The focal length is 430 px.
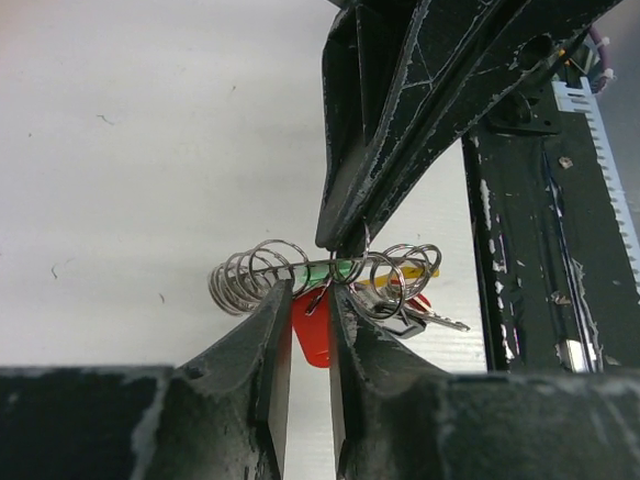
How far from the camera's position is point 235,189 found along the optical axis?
0.335 m

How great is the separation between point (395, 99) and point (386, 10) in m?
0.041

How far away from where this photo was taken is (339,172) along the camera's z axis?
5.60 inches

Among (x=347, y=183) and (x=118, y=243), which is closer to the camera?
(x=347, y=183)

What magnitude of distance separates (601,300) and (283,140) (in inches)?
10.92

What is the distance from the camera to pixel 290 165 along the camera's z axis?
1.149 feet

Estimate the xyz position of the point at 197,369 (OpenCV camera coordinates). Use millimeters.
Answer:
(-22, 23, 76)

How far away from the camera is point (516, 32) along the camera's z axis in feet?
0.342

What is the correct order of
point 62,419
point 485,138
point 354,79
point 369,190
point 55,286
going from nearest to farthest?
point 62,419 < point 369,190 < point 354,79 < point 55,286 < point 485,138

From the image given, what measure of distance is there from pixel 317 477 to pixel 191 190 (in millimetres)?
219

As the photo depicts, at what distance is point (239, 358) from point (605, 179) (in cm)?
39.9

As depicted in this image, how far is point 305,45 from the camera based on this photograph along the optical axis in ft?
1.343

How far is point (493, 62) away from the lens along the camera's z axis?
109 mm

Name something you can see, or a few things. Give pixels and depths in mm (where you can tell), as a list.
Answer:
- green tag (314, 269): 144 mm
- silvery ribbed keyring (245, 279)
- red tag (311, 331)

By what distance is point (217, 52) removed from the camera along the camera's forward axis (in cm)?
39.4

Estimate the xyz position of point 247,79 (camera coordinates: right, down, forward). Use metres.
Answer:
(-0.065, -0.145, 0.384)

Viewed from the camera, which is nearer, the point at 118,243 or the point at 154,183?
the point at 118,243

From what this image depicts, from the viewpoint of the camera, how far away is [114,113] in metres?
0.354
